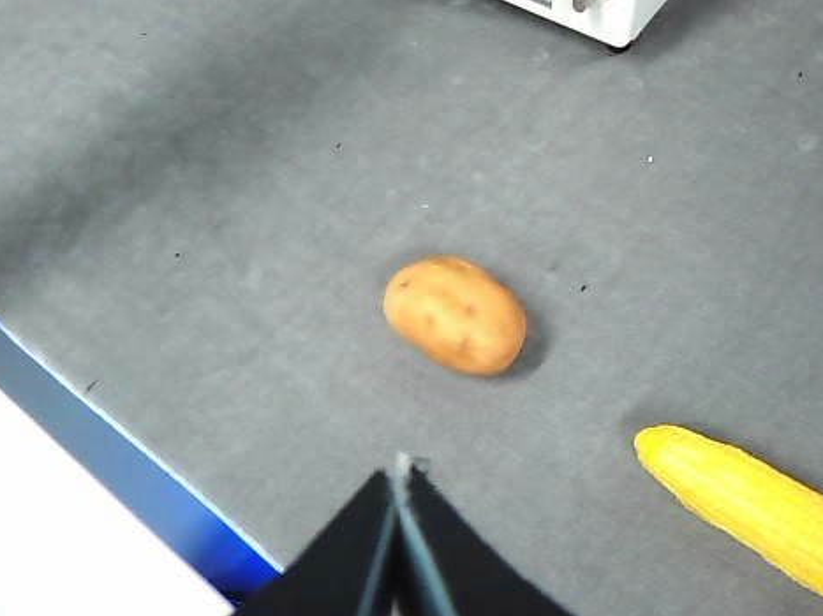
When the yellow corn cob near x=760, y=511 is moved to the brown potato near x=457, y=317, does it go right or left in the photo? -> left
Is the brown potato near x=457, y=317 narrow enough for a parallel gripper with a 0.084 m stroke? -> yes
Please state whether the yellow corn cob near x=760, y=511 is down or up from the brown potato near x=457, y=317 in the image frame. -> down
